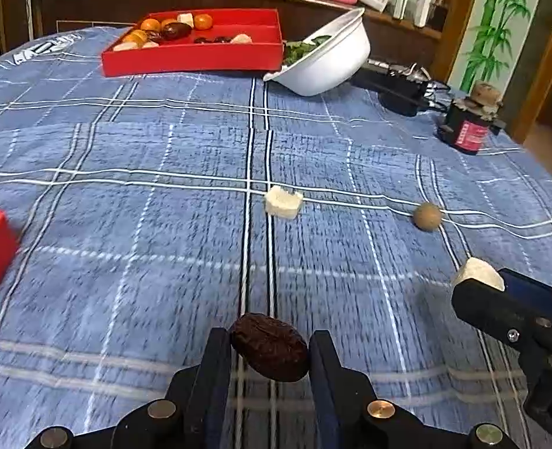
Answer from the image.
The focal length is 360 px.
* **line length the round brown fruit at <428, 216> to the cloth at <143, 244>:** 20.2 cm
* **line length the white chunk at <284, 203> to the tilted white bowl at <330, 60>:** 19.8 cm
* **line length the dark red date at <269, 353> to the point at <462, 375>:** 13.3 cm
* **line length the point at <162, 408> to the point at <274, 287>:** 13.1 cm
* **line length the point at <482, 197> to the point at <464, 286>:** 22.2 cm
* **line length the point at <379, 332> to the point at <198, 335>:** 9.9 cm
